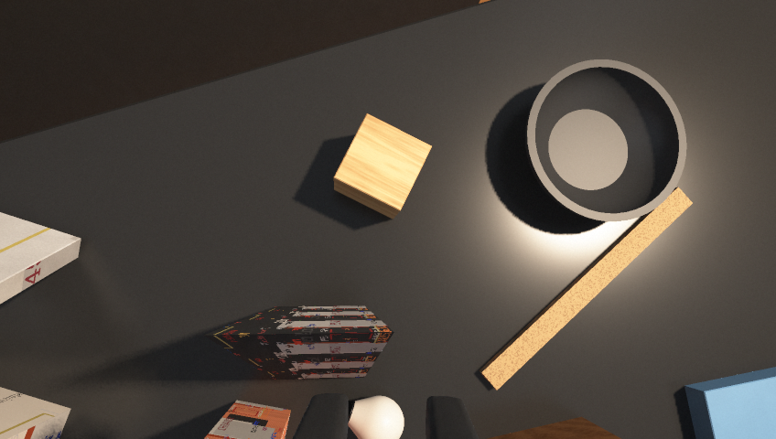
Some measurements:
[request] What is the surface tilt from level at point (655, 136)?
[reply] Around 52°
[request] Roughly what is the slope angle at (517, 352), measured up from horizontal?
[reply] Around 0°
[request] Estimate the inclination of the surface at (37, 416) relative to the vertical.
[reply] Around 0°
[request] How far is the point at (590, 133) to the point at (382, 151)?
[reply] Around 131 mm
